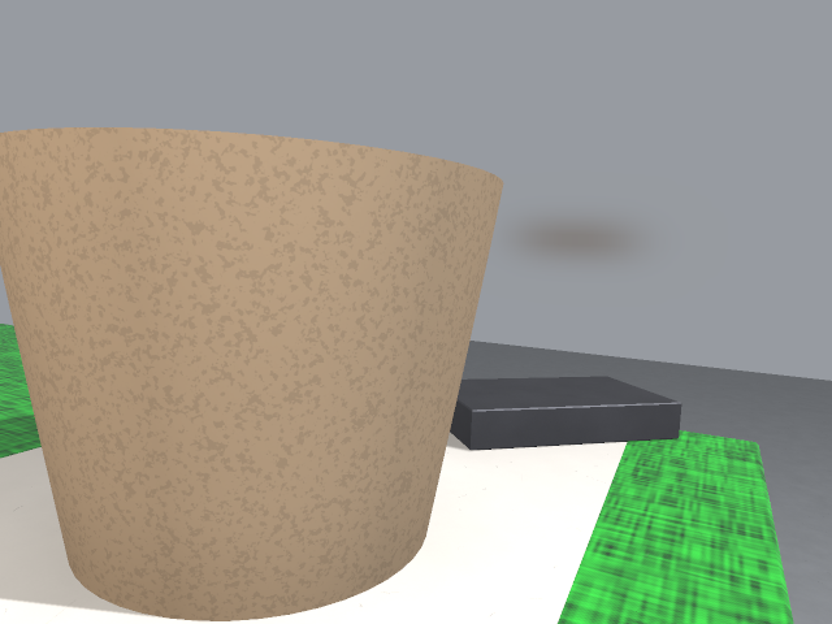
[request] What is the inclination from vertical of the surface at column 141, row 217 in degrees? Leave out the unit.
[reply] 9
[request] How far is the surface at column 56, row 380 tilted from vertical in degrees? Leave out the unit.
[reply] 9
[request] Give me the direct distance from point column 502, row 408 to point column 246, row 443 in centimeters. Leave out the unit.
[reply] 22
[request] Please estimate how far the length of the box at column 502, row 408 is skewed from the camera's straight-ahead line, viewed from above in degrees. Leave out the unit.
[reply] 74
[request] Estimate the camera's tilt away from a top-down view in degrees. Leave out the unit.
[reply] 84
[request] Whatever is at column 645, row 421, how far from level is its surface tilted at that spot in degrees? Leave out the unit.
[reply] 90
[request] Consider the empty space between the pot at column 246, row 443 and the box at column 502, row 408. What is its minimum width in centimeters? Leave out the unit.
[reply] 7
